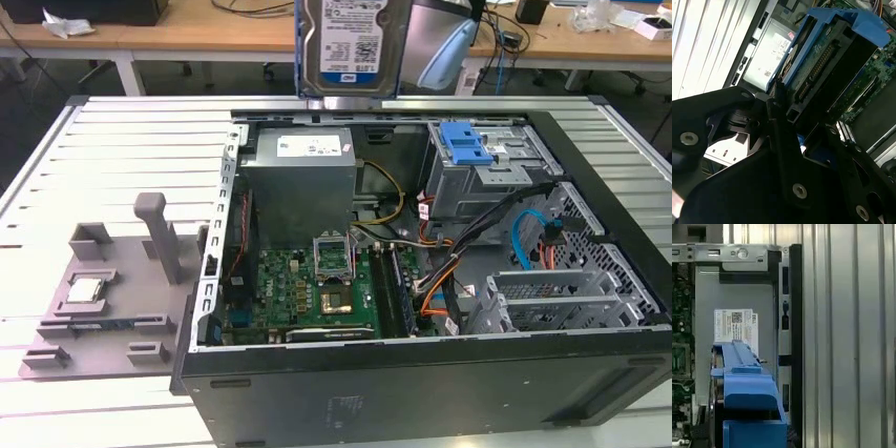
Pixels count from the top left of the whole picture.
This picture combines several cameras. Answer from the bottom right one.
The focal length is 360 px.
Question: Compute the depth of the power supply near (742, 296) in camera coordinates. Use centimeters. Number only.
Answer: 34.3

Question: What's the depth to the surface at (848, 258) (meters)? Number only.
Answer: 0.534

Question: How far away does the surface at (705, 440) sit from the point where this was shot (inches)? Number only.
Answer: 5.6

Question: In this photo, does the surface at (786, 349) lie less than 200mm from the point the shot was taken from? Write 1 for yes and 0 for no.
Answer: 0

